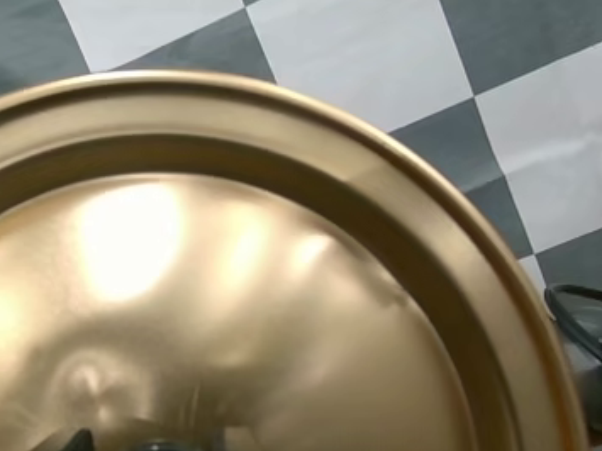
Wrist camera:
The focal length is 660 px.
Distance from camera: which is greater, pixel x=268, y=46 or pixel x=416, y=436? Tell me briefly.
As for pixel x=268, y=46 and pixel x=416, y=436, the farther away is pixel x=268, y=46.
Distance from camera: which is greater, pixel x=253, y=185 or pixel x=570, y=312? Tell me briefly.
As for pixel x=253, y=185 and pixel x=570, y=312, the farther away is pixel x=570, y=312.
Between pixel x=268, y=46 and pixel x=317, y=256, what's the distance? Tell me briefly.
Measured in 3D, the distance from pixel x=268, y=46 to pixel x=317, y=256 is 50.6 centimetres.
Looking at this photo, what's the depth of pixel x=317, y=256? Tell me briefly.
Pixel x=317, y=256 sits 15.0 centimetres from the camera.
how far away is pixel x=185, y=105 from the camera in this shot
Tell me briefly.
Pixel x=185, y=105 sits 14.7 centimetres from the camera.
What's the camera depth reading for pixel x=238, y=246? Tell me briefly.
In camera coordinates, pixel x=238, y=246 has a depth of 14.7 centimetres.
